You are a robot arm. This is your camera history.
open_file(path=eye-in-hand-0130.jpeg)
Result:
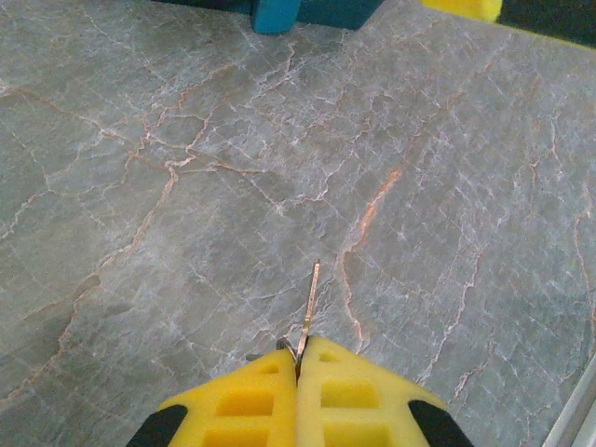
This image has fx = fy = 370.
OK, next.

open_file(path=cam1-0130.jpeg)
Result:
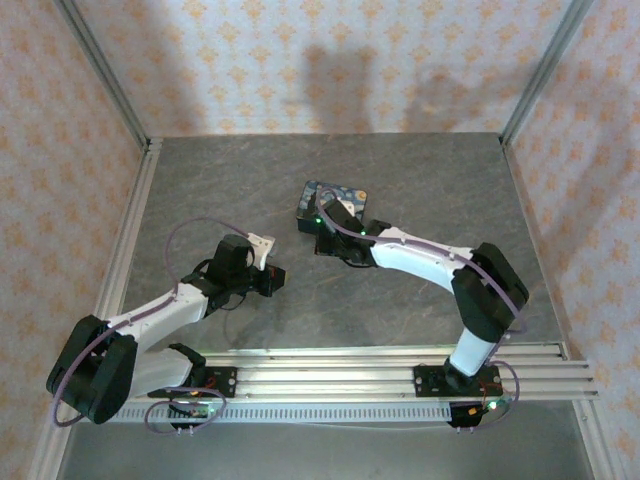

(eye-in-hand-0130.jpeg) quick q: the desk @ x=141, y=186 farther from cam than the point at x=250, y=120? No.
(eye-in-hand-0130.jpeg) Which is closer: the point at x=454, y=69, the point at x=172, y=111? point at x=172, y=111
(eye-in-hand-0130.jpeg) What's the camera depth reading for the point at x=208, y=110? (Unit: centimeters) 17.6
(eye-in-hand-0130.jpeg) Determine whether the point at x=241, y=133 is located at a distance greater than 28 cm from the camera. No.
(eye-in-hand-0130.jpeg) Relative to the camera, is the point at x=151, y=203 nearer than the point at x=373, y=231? Yes.
